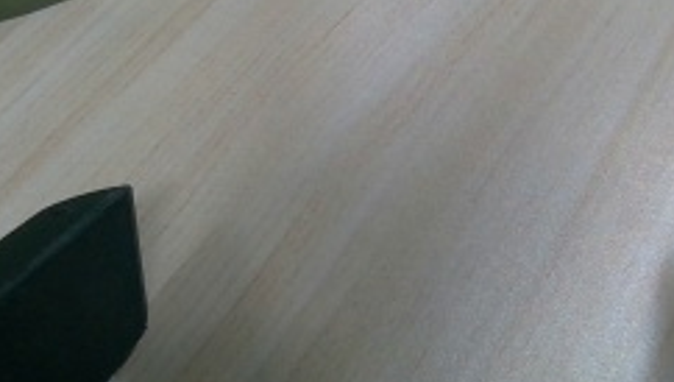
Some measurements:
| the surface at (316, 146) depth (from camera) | 115mm |
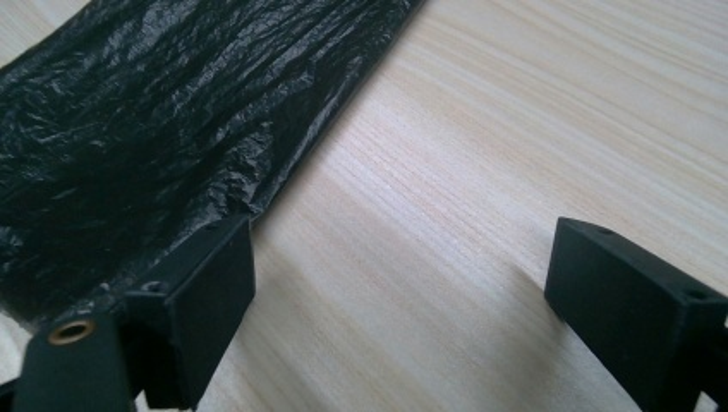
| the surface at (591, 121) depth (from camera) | 133mm |
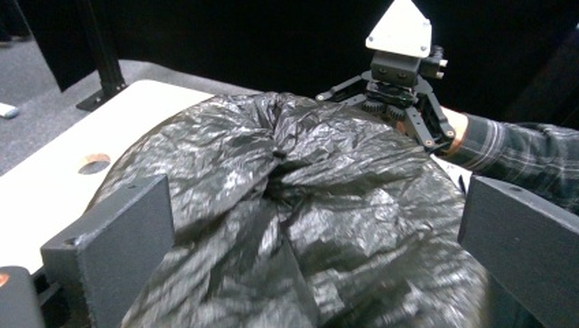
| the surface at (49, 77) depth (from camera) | 1764mm |
